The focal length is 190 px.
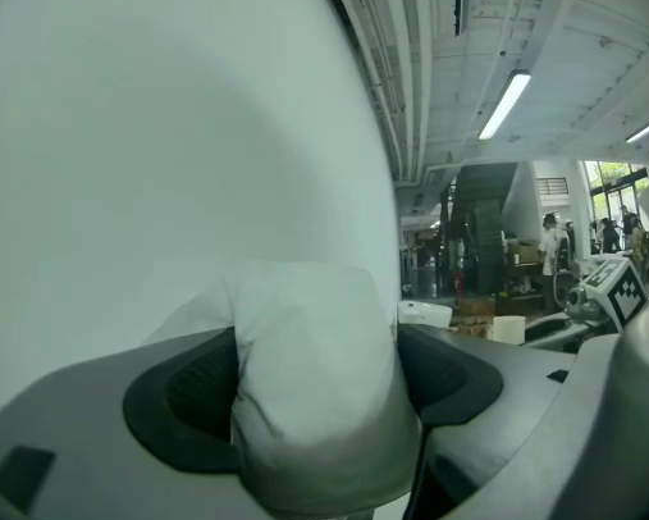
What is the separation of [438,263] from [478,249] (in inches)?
39.18

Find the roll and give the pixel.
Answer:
[318, 401]

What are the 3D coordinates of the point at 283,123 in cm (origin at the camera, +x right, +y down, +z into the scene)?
(-5.5, -18.3, 21.9)

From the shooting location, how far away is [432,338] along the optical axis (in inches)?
2.56

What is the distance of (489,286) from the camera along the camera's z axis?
132.96 inches

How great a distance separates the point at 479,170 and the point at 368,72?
12.288 ft

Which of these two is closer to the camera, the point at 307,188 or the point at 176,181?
the point at 176,181

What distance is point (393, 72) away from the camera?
1.236 metres

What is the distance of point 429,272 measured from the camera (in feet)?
14.644

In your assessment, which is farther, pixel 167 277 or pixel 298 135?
pixel 298 135

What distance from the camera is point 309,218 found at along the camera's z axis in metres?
0.288

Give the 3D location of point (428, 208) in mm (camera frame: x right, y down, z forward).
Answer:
(2670, -1286, 4502)

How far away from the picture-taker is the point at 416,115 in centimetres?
192.7

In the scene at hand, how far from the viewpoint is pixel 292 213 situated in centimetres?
24.5

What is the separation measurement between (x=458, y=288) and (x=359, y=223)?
4486 mm

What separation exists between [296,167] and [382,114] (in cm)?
244.7

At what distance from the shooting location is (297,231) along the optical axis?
25.8cm

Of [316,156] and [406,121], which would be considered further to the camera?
[406,121]
